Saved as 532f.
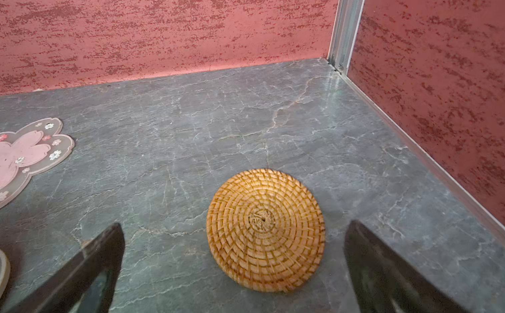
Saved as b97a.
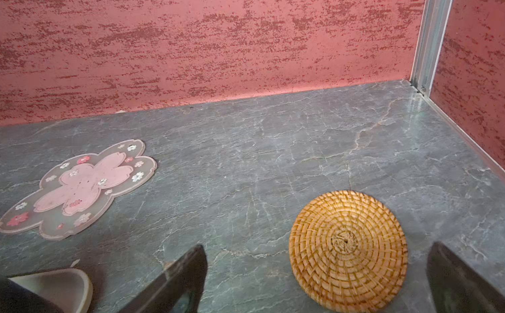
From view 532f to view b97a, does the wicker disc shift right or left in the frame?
right
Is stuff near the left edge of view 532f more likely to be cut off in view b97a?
no
